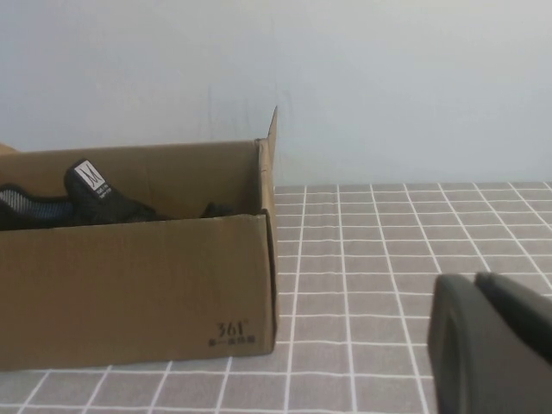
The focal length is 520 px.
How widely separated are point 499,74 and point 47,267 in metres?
0.595

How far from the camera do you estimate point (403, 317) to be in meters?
0.459

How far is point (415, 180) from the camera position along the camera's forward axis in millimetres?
763

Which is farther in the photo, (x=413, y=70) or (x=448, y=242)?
(x=413, y=70)

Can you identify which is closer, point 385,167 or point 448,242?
point 448,242

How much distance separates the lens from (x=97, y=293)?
1.272 feet

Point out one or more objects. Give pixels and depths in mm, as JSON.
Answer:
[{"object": "box", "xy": [130, 285], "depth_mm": 385}, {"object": "pale wall", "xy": [388, 78], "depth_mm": 696}]

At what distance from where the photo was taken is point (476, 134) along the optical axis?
2.368 feet

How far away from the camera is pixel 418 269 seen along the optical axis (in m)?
0.538

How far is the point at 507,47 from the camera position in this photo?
0.667m

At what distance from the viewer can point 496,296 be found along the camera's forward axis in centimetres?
9.6

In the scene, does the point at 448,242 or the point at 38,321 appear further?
the point at 448,242

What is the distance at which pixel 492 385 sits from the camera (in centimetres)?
5.1

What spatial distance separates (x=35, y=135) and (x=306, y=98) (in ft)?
1.349

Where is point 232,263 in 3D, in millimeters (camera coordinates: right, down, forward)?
(-27, 37, 380)

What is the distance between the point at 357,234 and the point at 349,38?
0.258m

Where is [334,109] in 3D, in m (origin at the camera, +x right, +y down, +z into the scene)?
(0.091, -0.145, 0.722)
